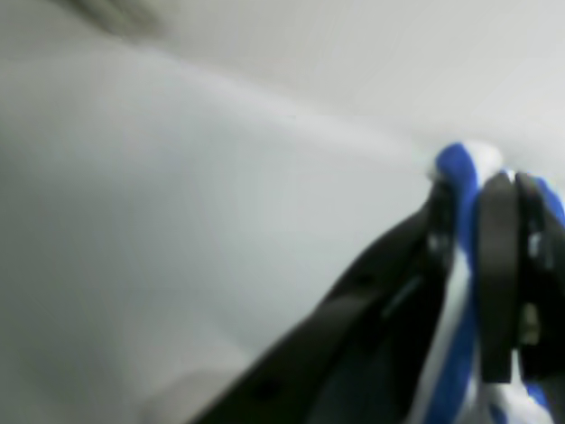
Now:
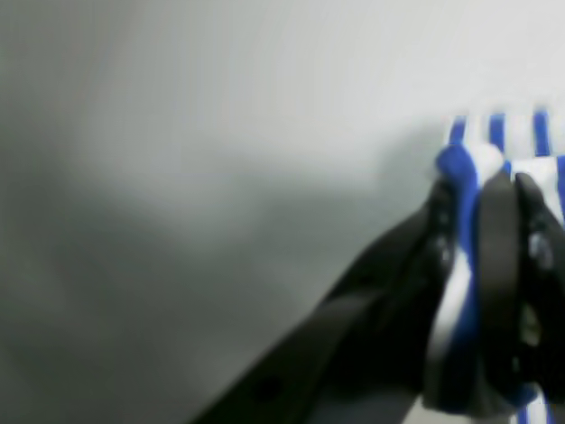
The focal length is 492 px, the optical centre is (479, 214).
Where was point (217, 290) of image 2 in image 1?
out of view
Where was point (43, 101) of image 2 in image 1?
out of view
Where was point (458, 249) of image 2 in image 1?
moved
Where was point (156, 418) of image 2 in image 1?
out of view
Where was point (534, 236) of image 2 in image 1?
on the gripper
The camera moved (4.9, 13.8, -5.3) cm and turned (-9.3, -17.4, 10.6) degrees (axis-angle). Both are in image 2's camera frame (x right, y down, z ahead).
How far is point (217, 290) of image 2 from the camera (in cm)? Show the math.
Same point in image 1: out of view, so can't triangulate
Depth by eye ~ 29.0 cm
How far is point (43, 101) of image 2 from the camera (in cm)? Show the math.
Same point in image 1: out of view, so can't triangulate
Depth by eye ~ 31.8 cm
